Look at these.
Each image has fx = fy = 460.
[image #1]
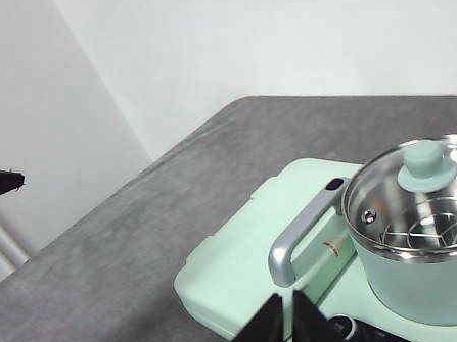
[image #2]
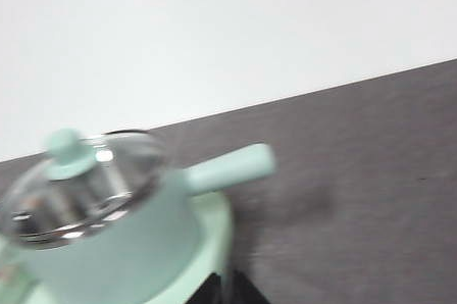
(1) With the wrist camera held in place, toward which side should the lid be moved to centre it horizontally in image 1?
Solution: left
